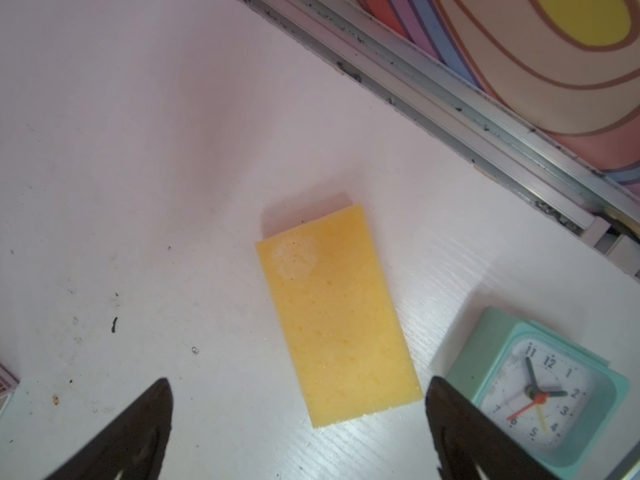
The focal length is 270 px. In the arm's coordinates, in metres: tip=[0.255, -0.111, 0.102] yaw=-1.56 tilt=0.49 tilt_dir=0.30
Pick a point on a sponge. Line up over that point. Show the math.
Sponge: pixel (349, 351)
Spot straight below the gripper: (310, 325)
Offset right in the picture ≈ 0.023 m
Offset up in the picture ≈ -0.013 m
Picture right, in the arm's axes = (cos(yaw), sin(yaw)) = (cos(-1.56), sin(-1.56)) = (0.011, -1.000)
Picture up, in the arm's axes = (-sin(yaw), cos(yaw)) = (1.000, 0.011)
Move = offset right × picture right + offset up × picture up = 0.023 × (0.011, -1.000) + (-0.013) × (1.000, 0.011) = (-0.013, -0.023) m
Target = tip + move = (0.255, -0.111) + (-0.013, -0.023) = (0.242, -0.134) m
Distance to move = √((-0.013)² + (-0.023)²) = 0.026 m
Lined up to begin with (within 0.02 m)? 0.026 ≥ 0.02, so no
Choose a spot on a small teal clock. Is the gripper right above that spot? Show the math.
Small teal clock: pixel (546, 389)
Spot straight below the gripper: (310, 325)
Offset right in the picture ≈ 0.125 m
Offset up in the picture ≈ -0.024 m
Picture right, in the arm's axes = (cos(yaw), sin(yaw)) = (cos(-1.56), sin(-1.56)) = (0.011, -1.000)
Picture up, in the arm's axes = (-sin(yaw), cos(yaw)) = (1.000, 0.011)
Move = offset right × picture right + offset up × picture up = 0.125 × (0.011, -1.000) + (-0.024) × (1.000, 0.011) = (-0.023, -0.125) m
Target = tip + move = (0.255, -0.111) + (-0.023, -0.125) = (0.232, -0.236) m
Distance to move = √((-0.023)² + (-0.125)²) = 0.127 m
Lined up (within 0.02 m)? 0.127 ≥ 0.02, so no
